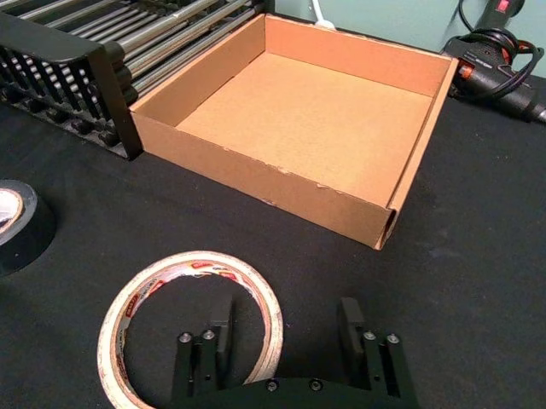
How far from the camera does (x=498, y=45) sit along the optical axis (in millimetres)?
298

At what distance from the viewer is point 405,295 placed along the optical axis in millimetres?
192

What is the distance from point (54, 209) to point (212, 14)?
21.0 centimetres

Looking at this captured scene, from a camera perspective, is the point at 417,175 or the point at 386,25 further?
the point at 386,25

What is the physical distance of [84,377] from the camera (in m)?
0.165

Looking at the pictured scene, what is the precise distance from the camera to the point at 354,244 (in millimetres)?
214

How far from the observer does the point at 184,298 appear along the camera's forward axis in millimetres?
192

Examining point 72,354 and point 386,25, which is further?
point 386,25

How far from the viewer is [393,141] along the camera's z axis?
0.920ft

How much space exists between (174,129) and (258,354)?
15.5 cm

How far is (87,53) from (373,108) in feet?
0.759

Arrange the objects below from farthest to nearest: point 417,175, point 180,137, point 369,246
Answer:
point 417,175 → point 180,137 → point 369,246

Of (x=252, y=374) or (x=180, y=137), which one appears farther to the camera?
(x=180, y=137)

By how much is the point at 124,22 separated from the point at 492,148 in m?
0.426

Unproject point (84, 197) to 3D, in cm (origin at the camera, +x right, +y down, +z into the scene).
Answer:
(-13.8, -0.9, 24.1)

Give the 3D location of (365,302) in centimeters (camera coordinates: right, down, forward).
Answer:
(5.1, 5.3, 18.9)

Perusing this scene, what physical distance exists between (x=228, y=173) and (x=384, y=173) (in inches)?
4.66

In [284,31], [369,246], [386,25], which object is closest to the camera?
[369,246]

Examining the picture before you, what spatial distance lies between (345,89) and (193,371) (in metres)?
0.285

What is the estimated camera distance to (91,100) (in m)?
0.253

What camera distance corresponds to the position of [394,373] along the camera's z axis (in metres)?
0.140

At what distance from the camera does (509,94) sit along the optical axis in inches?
11.53

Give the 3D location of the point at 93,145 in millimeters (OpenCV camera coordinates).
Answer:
(-151, -53, 277)
